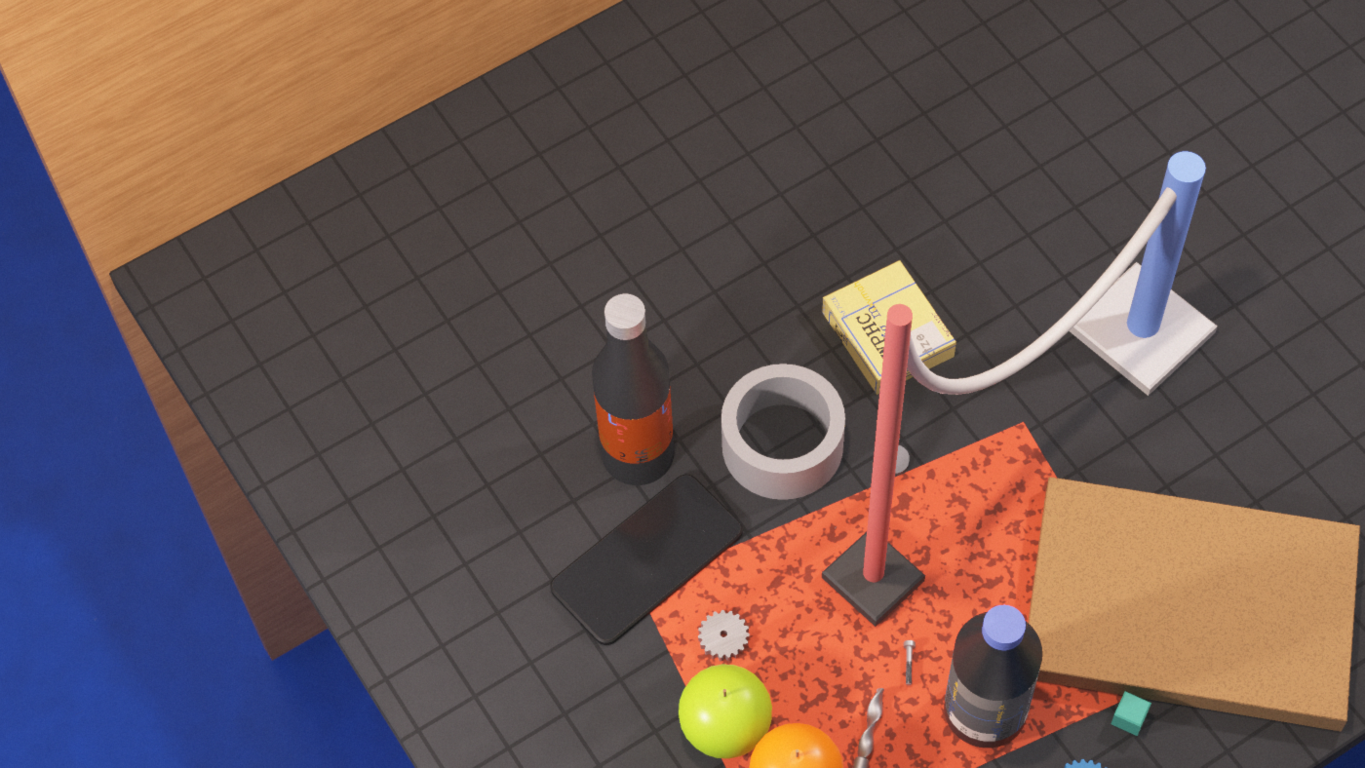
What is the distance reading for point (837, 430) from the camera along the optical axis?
197.0cm

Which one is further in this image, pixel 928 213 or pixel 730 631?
pixel 928 213

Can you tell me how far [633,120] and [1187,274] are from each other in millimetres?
504

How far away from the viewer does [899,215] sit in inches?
83.62

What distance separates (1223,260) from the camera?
2093mm

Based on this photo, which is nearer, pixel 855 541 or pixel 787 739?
pixel 787 739

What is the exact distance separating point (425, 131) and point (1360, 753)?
133.7 centimetres

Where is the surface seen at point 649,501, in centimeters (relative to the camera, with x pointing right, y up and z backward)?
(-2.7, -9.6, -198.8)

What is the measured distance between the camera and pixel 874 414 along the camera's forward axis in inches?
79.94

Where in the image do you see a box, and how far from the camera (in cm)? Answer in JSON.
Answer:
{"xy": [1195, 602], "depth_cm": 191.6}

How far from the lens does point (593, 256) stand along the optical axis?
2.112m

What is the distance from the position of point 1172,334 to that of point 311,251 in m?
0.740

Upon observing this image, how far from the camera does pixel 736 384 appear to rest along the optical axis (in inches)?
78.46

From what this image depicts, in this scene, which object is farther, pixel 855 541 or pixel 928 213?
pixel 928 213

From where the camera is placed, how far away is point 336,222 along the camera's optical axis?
84.09 inches

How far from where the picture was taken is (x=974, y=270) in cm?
209.5

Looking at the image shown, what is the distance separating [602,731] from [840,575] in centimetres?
22.7

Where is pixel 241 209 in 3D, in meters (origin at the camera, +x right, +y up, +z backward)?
(-0.387, 0.154, -2.145)

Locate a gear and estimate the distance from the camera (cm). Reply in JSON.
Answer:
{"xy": [721, 628], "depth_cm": 193.2}
